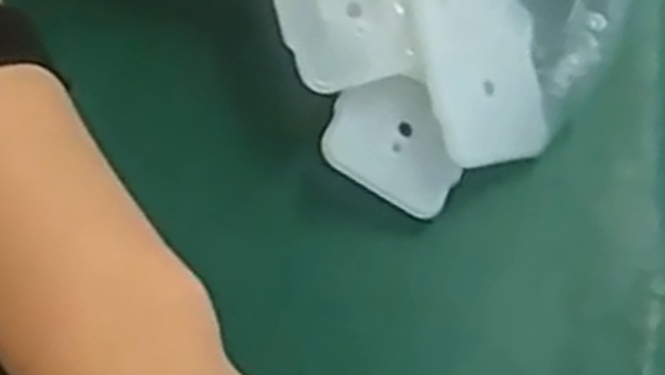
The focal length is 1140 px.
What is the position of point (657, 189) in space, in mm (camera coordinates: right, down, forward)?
(106, 1, 369)

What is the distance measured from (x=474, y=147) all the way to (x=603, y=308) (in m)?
0.064

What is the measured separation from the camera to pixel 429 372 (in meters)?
0.339

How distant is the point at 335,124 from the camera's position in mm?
350

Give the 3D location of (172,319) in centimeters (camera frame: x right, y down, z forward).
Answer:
(-4.0, 3.3, 28.5)

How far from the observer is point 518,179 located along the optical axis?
364 mm

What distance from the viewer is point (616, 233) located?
361 millimetres

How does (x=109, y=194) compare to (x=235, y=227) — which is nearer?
(x=109, y=194)

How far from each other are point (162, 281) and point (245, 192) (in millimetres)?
72

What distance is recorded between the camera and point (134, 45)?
0.371 metres

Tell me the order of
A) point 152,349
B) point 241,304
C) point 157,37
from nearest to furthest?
1. point 152,349
2. point 241,304
3. point 157,37

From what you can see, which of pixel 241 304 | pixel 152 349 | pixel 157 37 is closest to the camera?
pixel 152 349

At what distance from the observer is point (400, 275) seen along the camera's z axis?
347mm

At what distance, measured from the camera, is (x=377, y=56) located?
34.5 centimetres

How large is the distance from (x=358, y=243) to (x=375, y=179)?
0.068 feet

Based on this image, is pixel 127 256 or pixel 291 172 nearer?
pixel 127 256

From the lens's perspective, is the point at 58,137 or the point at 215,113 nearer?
the point at 58,137

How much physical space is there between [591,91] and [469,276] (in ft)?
0.241

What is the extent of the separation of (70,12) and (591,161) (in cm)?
17.5

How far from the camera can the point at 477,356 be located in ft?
1.118

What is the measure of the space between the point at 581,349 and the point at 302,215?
0.094 m

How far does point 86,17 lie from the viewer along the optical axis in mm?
369

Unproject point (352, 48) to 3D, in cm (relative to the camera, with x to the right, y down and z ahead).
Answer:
(0.6, -4.2, 34.6)
